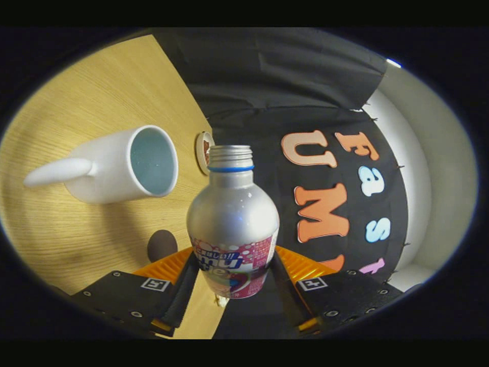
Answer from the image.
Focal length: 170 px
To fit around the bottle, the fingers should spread 0.060 m.
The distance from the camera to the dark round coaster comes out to 0.270 m.
